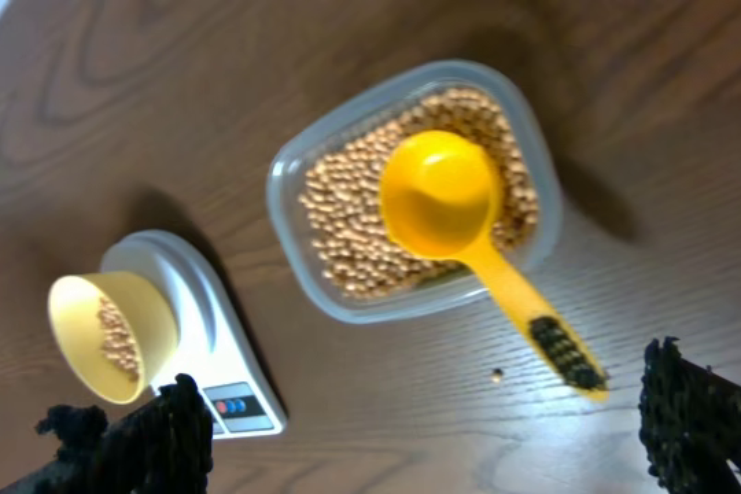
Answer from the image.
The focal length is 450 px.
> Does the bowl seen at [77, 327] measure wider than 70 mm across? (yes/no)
Yes.
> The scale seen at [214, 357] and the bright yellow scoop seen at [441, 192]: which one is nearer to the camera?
The bright yellow scoop.
